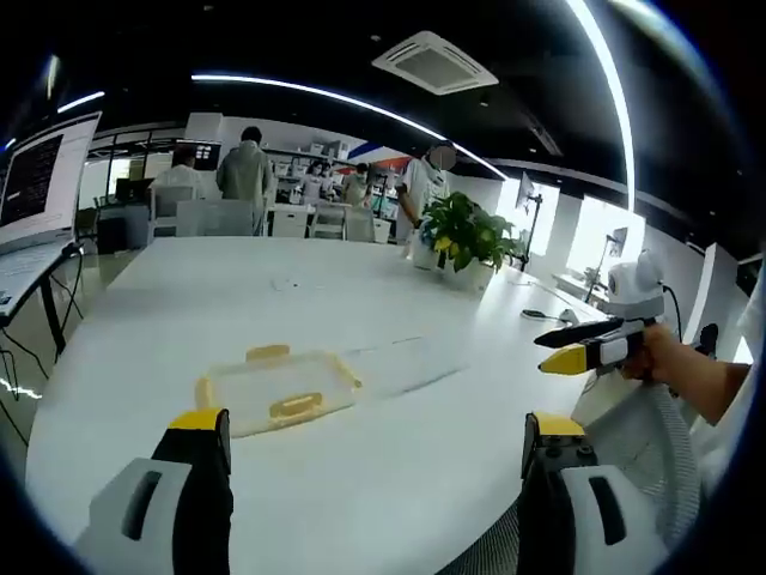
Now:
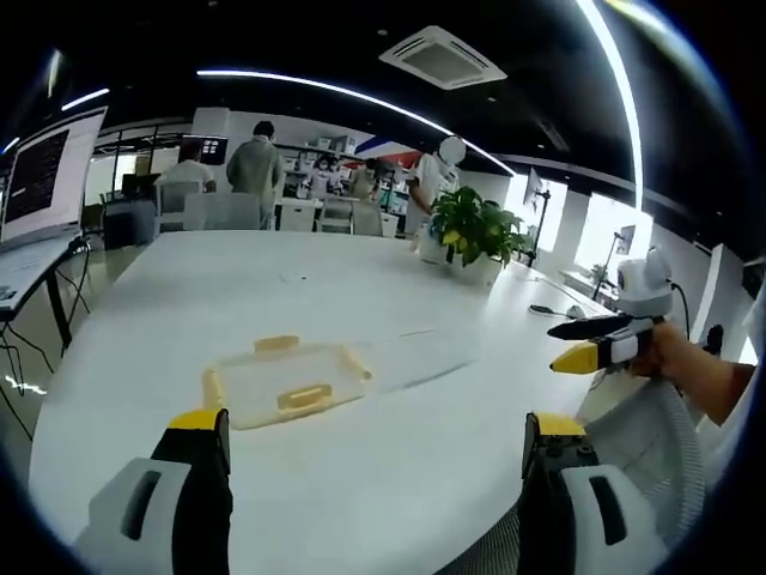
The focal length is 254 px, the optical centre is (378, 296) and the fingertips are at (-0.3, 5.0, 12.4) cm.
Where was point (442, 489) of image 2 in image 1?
[436, 494]
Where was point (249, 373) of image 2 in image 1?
[241, 381]
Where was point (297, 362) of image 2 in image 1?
[288, 370]
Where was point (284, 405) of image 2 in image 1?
[276, 413]
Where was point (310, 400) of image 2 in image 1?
[301, 408]
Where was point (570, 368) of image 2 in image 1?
[559, 369]
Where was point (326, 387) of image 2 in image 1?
[316, 396]
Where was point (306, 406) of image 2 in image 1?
[298, 414]
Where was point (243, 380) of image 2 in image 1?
[235, 389]
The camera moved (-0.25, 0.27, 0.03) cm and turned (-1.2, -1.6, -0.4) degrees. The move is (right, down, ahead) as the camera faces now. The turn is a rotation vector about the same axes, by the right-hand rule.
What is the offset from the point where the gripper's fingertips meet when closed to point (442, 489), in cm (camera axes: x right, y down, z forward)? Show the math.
In image 1: (436, 494)
Lens distortion: too large to triangulate
Depth ≈ 18.2 cm
Right of the camera ≈ 6.0 cm
Down from the camera ≈ 18.1 cm
From the fingertips = (right, down, depth) − fingertips = (6.0, 18.1, 18.2) − (-0.3, 5.0, 12.4) = (6.3, 13.1, 5.8) cm
Would the fingertips close on that exact spot? no
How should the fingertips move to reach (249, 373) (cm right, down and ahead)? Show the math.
In image 1: (241, 381)
Lens distortion: too large to triangulate
Depth ≈ 27.4 cm
Right of the camera ≈ -15.9 cm
Down from the camera ≈ 9.4 cm
From the fingertips = (right, down, depth) − fingertips = (-15.9, 9.4, 27.4) − (-0.3, 5.0, 12.4) = (-15.6, 4.4, 15.0) cm
Would the fingertips close on that exact spot? no
